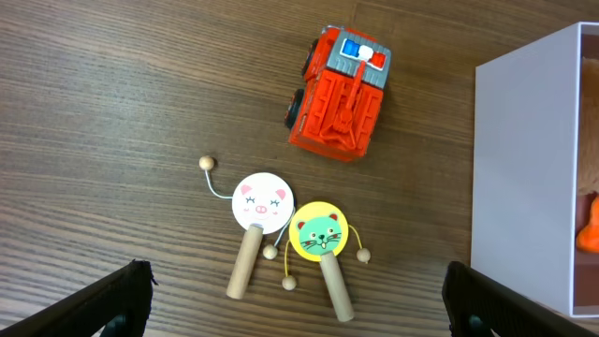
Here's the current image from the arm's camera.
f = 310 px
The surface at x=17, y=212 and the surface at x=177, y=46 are 17.9 cm apart.
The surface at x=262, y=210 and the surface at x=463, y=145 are 19.4 cm apart.
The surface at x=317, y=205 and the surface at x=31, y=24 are 26.5 cm apart.
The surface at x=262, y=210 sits 24.8 cm from the camera.
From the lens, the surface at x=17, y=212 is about 23.2 cm away.
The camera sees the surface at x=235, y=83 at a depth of 25.4 cm.
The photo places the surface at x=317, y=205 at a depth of 25.4 cm.
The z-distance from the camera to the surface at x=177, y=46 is 24.8 cm.
